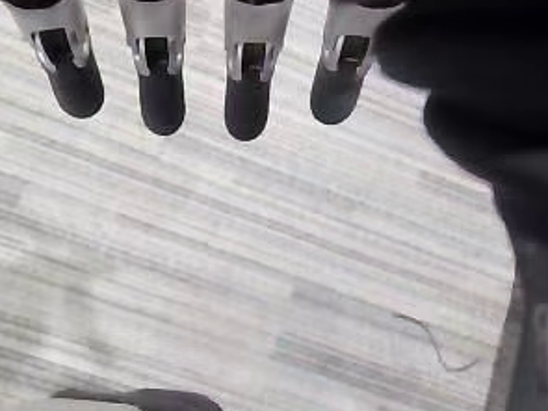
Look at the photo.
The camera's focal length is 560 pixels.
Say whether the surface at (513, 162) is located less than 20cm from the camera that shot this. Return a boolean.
true
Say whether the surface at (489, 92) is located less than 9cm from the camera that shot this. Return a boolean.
true
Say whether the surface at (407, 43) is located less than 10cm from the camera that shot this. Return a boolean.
true
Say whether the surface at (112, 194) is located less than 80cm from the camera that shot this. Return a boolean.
true
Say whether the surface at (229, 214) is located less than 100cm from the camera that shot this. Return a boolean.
true
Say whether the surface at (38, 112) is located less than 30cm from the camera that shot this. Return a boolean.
false
